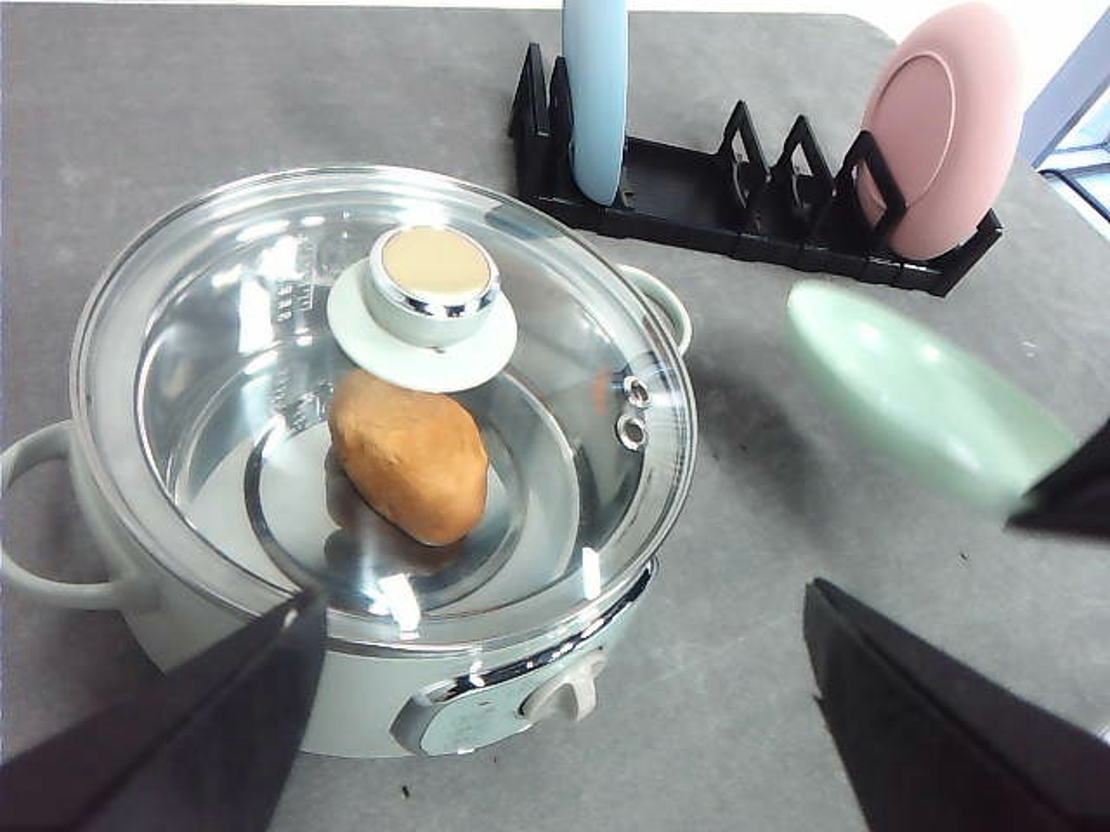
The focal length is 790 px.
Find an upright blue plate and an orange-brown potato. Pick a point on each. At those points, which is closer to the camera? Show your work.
Upright blue plate: at (594, 89), depth ≈ 51.3 cm
Orange-brown potato: at (411, 455), depth ≈ 33.7 cm
Depths: 33.7 < 51.3
Answer: orange-brown potato
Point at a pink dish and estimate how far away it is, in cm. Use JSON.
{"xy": [946, 122], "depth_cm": 60.3}
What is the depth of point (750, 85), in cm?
86.8
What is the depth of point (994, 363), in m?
0.69
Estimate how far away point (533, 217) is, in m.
0.40
